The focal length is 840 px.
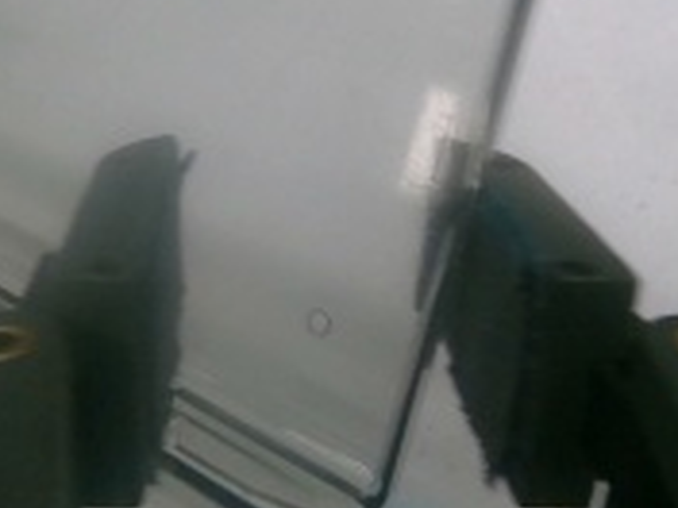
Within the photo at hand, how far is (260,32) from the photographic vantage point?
20.8 centimetres

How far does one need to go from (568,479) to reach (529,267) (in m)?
0.019

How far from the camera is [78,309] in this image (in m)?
0.072

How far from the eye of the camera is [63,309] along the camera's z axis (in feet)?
0.236

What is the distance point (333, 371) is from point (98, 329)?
0.289ft

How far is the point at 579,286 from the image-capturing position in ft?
0.241

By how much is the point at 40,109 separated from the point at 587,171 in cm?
13.4

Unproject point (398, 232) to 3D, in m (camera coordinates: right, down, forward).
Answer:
(0.011, -0.005, 0.170)

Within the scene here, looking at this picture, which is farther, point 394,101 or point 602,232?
point 394,101

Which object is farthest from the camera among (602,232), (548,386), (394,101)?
(394,101)

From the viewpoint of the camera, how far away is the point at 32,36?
0.738 feet

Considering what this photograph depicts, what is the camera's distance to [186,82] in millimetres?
204

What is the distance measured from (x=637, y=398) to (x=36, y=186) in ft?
0.532

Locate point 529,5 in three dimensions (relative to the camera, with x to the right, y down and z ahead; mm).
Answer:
(43, -57, 193)

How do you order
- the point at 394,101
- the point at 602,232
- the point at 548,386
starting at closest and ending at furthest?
the point at 548,386 < the point at 602,232 < the point at 394,101

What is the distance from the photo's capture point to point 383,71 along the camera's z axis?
0.193m

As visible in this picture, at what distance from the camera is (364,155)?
182 millimetres

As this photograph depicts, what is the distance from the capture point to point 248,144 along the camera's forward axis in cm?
19.0

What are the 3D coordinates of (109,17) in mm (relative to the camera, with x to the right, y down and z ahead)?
(-63, -65, 222)

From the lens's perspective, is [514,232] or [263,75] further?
[263,75]

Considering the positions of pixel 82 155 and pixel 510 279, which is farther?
pixel 82 155

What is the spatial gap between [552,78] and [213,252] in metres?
0.080

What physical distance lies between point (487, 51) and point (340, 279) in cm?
6.4
